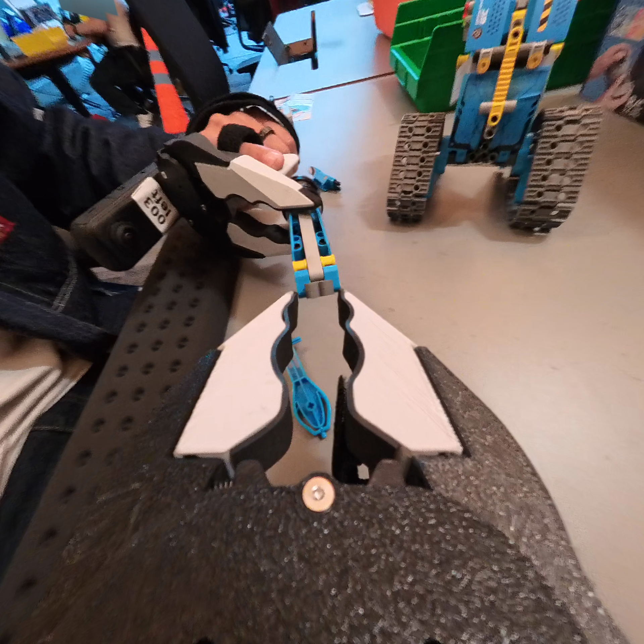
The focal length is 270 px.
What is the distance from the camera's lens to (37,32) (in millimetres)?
2012

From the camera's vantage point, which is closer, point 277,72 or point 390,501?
point 390,501

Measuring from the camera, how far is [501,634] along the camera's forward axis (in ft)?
0.121

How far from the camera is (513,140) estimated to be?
8.80 inches

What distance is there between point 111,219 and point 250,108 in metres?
0.159

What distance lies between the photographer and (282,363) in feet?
0.335

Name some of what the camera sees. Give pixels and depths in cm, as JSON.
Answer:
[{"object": "table", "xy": [488, 348], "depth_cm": 20.1}]

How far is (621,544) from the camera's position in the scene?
5.25 inches

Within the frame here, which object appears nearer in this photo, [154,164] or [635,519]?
[635,519]

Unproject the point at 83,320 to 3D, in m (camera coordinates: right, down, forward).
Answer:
(-0.278, -0.002, 0.315)

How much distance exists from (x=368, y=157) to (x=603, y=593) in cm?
45.7

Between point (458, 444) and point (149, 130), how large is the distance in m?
0.462

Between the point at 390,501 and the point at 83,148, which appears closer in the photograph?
the point at 390,501

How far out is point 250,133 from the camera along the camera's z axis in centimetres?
19.0

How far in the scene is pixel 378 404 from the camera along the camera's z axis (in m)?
0.074

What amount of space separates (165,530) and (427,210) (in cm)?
33.6

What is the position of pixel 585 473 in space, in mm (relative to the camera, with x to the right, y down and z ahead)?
(147, 85, 151)

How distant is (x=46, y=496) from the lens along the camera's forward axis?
0.173 m
